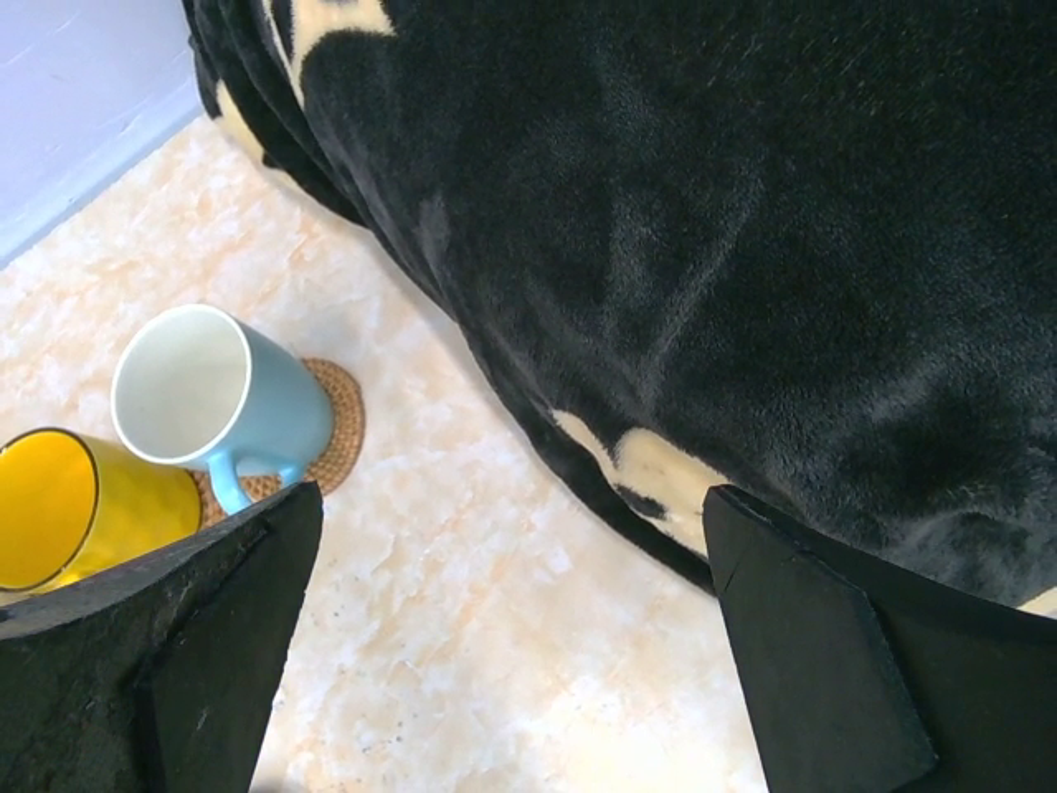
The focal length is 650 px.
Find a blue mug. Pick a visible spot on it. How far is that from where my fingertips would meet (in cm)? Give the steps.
Where the fingertips would meet: at (512, 489), depth ≈ 14.9 cm
Blue mug: at (210, 397), depth ≈ 38.1 cm
Forward = object depth − fingertip depth = 38.1 − 14.9 = 23.2 cm
Right of the fingertips ≈ -18.4 cm
Down from the fingertips ≈ -2.3 cm
Straight-line distance = √(forward² + right² + down²) = √(23.2² + (-18.4)² + (-2.3)²) = 29.7 cm
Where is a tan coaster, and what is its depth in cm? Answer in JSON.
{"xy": [332, 470], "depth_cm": 40.5}
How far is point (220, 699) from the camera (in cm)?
10.0
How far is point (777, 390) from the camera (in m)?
0.156
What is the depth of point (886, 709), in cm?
7.5
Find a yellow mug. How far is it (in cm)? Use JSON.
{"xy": [63, 471], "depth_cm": 38.5}
